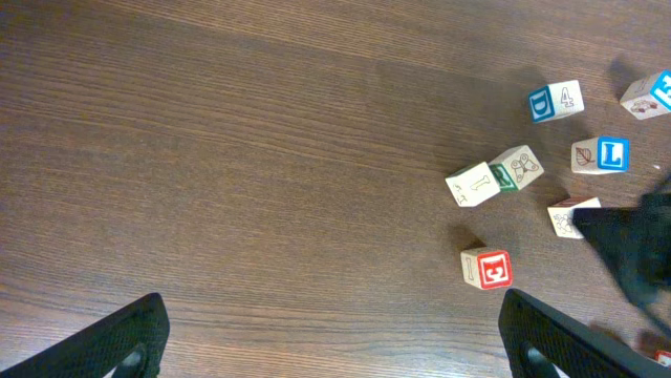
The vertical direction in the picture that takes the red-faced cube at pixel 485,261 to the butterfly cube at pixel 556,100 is up.
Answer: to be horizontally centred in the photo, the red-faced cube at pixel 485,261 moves left.
